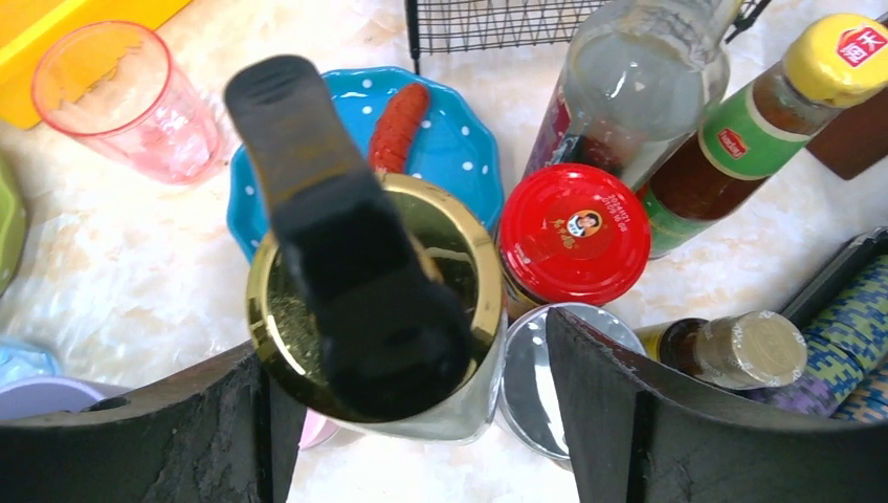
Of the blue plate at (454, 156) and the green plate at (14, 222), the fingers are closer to the blue plate.
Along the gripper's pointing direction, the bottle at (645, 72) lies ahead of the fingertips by 81 millimetres.
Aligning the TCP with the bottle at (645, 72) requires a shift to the right.
